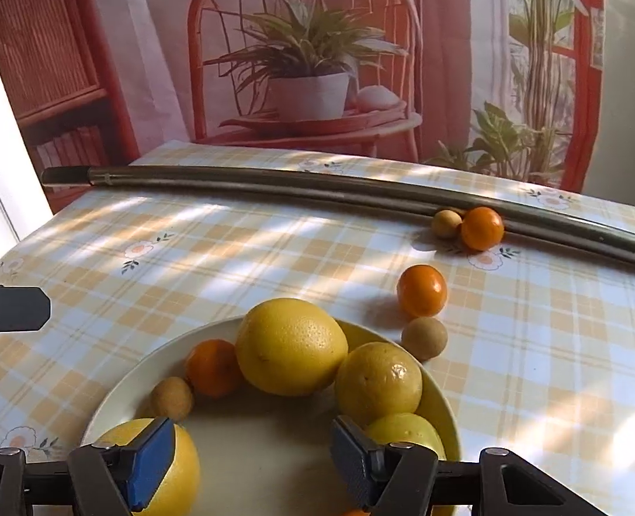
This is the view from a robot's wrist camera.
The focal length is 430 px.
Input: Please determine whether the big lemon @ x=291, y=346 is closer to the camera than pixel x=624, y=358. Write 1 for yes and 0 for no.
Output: 1
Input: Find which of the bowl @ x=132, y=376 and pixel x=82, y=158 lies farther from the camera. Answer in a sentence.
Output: Comparing pixel x=82, y=158 and the bowl @ x=132, y=376, the more distant object is pixel x=82, y=158.
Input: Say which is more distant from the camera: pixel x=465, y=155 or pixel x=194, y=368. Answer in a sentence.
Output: Of pixel x=465, y=155 and pixel x=194, y=368, the one farther from the camera is pixel x=465, y=155.
